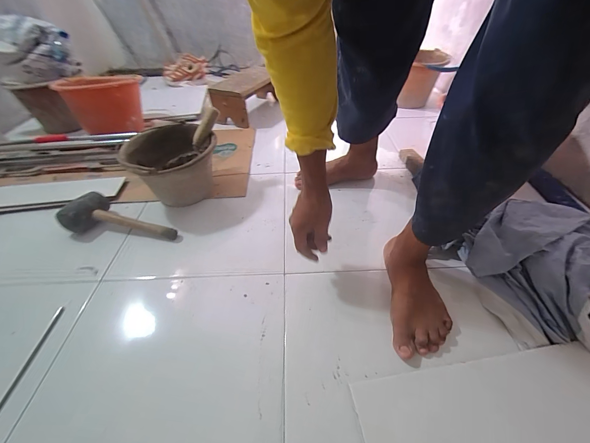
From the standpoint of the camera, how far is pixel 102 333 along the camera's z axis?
0.526 metres

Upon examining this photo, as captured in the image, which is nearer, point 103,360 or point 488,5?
point 103,360

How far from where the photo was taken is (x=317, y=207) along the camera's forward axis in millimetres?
480

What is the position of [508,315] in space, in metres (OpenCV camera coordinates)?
(0.386, 0.170, 0.502)

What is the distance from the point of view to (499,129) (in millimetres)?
324

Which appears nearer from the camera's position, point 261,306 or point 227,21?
point 261,306

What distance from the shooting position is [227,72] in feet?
5.720

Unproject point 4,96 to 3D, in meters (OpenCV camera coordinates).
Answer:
(-1.273, -0.549, 1.215)

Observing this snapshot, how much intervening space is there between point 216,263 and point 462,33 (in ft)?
4.589

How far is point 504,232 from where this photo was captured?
0.545 metres

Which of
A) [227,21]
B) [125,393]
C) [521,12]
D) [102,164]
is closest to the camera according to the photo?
[521,12]

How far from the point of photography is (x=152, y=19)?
1786 millimetres

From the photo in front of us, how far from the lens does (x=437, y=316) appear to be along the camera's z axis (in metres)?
0.489

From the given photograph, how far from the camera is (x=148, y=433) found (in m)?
0.415

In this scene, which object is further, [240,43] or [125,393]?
[240,43]

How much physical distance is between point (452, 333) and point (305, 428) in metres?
0.300

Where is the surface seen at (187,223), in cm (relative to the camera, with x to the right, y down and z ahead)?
(-27.5, 0.4, 71.4)

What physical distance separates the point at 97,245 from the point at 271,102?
1.050 meters

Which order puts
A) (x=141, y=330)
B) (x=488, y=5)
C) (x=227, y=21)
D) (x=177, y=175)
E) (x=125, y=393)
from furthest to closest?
(x=227, y=21)
(x=488, y=5)
(x=177, y=175)
(x=141, y=330)
(x=125, y=393)

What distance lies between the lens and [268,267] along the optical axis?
24.81 inches

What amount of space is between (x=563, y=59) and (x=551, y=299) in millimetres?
402

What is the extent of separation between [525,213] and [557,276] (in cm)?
13.6

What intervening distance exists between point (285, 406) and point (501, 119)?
1.575 feet
